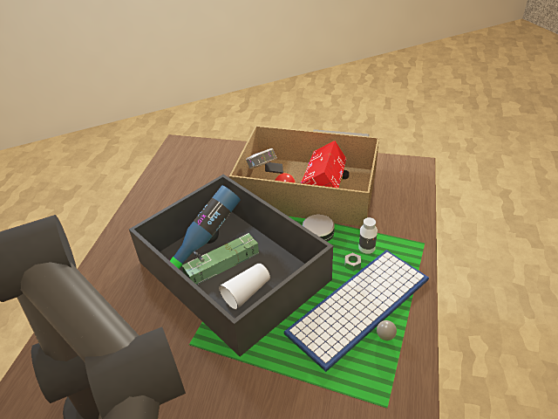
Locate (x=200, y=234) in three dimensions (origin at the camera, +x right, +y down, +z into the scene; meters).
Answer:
(-0.192, 0.061, 1.233)

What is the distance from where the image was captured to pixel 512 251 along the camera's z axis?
8.156ft

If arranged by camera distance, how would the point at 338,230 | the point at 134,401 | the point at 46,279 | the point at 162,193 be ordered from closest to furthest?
the point at 134,401, the point at 46,279, the point at 338,230, the point at 162,193

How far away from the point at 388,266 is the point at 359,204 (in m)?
0.185

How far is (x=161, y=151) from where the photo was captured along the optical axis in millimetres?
1697

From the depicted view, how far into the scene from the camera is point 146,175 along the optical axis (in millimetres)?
1598

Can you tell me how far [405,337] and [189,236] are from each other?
55.7 centimetres

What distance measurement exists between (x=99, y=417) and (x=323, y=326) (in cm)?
54.7

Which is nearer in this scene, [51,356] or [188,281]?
[51,356]

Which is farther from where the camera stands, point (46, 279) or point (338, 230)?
point (338, 230)

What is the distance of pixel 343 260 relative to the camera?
1.291 metres

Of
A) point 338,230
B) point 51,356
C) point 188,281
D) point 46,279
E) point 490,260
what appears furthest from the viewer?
point 490,260

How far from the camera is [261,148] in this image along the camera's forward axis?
161.6 centimetres

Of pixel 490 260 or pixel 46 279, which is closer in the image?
pixel 46 279

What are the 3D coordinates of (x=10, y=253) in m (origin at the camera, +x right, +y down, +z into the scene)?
(-0.401, 0.066, 0.753)

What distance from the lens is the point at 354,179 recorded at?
1.533m

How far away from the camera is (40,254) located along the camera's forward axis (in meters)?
0.764

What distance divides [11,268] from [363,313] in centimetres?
72.5

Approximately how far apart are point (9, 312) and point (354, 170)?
177.8 centimetres

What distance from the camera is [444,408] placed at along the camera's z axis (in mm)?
1907

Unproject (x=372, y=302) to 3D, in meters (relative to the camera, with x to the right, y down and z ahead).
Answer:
(0.216, 0.214, 1.167)

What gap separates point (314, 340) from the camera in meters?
1.101

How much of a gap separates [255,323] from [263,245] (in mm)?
303
